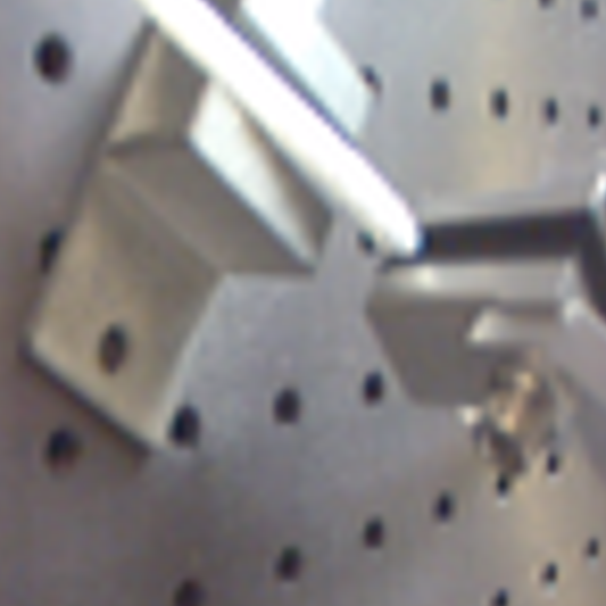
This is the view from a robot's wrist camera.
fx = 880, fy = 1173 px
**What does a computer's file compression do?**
It encodes data more compactly so that files take up less storage space.

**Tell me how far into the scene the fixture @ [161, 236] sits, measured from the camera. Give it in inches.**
5.8

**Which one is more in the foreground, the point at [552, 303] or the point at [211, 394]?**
point at [552, 303]

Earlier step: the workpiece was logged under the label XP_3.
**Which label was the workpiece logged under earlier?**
XP_3

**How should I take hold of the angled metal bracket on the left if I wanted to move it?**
Check for fasteners, then grip opposite sides firmly.

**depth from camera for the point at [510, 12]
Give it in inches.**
8.7

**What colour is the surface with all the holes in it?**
The surface is mostly grey, with a slight purplish tint.

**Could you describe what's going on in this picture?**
A blurry close-up shows a flat surface dotted with rows of dark holes. An angled metal bracket sits on the left, a bright bar slants down from the top, and another metal piece with a dark strip above it is on the right.

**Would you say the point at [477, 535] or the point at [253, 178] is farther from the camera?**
point at [477, 535]

